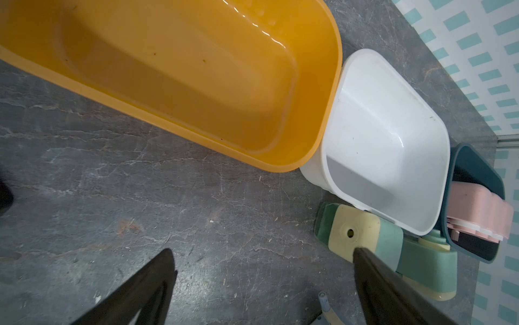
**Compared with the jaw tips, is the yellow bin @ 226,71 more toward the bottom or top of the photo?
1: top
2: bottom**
1: top

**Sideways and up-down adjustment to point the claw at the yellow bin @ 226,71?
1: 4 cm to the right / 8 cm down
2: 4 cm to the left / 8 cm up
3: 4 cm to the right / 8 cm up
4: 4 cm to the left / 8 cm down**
2: 4 cm to the left / 8 cm up

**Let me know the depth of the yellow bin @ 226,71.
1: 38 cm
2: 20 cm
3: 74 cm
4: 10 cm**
2: 20 cm

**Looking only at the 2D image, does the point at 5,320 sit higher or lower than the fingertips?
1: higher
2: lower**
2: lower

